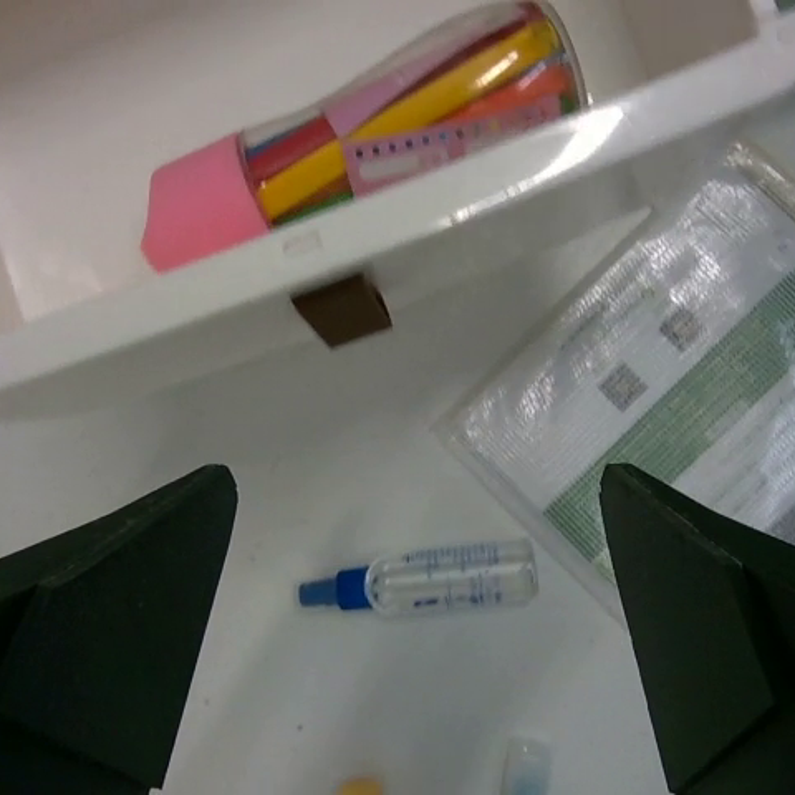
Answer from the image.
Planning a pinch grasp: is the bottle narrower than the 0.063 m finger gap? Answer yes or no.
Yes.

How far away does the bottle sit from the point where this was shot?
0.35 m.

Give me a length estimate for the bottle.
0.13 m.

